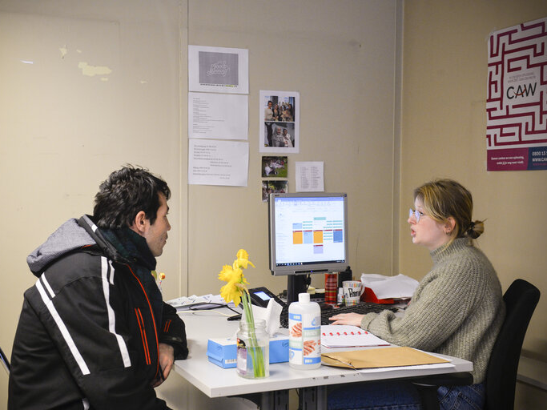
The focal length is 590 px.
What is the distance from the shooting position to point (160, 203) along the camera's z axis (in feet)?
6.42

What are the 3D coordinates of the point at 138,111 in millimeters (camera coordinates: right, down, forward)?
(-725, -502, 3184)

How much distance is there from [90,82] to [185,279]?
3.85 feet

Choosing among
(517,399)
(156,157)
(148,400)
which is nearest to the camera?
(148,400)

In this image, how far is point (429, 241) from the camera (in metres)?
2.20

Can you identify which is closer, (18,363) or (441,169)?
(18,363)

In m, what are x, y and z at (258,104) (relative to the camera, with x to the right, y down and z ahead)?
(-0.09, -0.58, 3.40)

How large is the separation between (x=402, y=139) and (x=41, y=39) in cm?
216

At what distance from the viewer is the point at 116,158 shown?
3159mm

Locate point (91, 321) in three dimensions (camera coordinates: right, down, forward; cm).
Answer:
(-49, 31, 159)

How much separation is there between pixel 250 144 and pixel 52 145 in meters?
1.07

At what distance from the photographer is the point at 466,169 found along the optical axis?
314 centimetres

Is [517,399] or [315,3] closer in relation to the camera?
[517,399]

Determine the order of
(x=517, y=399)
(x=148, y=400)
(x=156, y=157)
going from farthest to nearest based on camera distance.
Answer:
(x=156, y=157), (x=517, y=399), (x=148, y=400)

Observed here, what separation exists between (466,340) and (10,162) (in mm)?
2304

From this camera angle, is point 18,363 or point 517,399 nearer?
point 18,363

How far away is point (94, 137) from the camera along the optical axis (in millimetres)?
3114

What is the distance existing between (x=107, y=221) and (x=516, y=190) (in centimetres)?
195

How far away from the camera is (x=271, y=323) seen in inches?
78.2

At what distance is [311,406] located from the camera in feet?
5.73

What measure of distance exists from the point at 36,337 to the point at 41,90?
5.80 ft

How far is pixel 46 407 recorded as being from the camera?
160 cm

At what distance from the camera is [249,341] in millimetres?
1601
